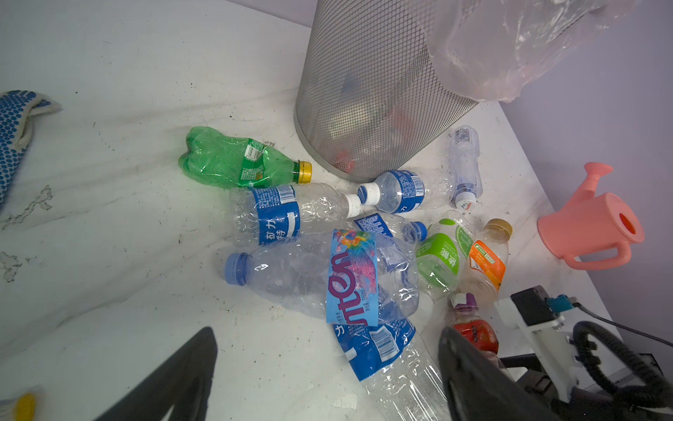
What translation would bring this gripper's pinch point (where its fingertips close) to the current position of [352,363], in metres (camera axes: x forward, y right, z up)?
(0.157, 0.025, -0.104)

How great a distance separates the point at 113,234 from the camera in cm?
24.6

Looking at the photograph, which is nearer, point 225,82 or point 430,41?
point 430,41

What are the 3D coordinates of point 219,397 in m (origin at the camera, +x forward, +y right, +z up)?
(0.225, -0.106, -0.170)

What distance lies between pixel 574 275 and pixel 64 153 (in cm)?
88.3

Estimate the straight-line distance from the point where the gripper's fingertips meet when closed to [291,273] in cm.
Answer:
15.7

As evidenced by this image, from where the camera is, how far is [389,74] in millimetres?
232

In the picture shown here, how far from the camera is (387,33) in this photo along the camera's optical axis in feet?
0.677

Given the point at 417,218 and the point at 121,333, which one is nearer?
the point at 121,333

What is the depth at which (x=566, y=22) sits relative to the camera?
13.8 cm

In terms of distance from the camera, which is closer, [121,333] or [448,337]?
[448,337]

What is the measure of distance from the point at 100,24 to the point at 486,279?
25.72 inches

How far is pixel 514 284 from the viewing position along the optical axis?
434 mm

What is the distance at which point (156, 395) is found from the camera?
0.203ft

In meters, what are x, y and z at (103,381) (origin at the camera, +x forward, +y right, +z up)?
(0.203, -0.195, -0.140)

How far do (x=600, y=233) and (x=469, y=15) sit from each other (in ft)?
1.717

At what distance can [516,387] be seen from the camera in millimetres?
67

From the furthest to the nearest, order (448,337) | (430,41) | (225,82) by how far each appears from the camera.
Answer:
(225,82), (430,41), (448,337)

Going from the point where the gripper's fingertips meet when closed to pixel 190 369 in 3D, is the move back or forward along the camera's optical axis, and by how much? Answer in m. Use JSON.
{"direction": "back", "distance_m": 0.019}

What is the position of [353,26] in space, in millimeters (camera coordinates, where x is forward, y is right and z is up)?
(224, 22, 159)

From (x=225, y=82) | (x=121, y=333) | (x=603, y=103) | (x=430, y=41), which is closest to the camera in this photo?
(x=430, y=41)

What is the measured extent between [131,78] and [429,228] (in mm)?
476

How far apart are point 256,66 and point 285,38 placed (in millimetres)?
113

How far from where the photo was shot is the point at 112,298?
226 mm

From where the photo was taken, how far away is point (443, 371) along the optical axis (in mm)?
94

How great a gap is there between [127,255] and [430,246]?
36.3cm

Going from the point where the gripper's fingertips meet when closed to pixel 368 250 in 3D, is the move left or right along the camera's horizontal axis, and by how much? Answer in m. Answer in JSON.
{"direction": "right", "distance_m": 0.039}
